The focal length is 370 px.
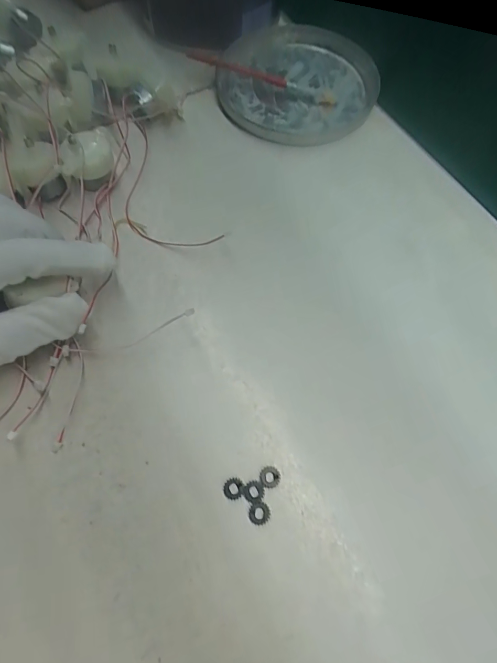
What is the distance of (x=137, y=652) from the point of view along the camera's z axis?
162mm

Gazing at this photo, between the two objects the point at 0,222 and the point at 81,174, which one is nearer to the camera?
the point at 0,222

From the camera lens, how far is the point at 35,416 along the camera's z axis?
0.199 m

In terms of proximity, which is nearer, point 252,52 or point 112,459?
point 112,459

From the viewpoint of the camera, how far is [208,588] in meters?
0.175

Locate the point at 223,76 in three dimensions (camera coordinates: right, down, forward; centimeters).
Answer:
(-2.2, -21.9, 32.1)

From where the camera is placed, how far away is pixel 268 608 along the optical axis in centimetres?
17.3

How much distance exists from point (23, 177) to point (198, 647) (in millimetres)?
281

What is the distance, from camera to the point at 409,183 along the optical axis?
272 millimetres

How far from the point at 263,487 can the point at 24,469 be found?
0.401 ft

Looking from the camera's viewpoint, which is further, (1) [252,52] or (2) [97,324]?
(1) [252,52]

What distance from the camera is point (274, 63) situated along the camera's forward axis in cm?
33.7

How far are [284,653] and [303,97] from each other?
37.6 centimetres

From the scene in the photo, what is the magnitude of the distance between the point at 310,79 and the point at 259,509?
34.3cm

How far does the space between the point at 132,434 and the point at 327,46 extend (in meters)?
0.393

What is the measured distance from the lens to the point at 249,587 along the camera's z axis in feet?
0.577

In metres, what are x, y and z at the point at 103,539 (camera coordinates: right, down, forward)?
(-0.069, 0.100, 0.179)

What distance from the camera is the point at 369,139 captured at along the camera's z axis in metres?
0.289

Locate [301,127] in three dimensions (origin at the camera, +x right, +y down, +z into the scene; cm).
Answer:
(4.2, -16.4, 30.1)

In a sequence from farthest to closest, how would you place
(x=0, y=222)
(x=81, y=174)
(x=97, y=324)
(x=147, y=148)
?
1. (x=147, y=148)
2. (x=81, y=174)
3. (x=97, y=324)
4. (x=0, y=222)

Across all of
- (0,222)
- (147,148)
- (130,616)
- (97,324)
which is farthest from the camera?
(147,148)

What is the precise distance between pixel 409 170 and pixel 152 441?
25.4 cm

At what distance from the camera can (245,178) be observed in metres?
0.300
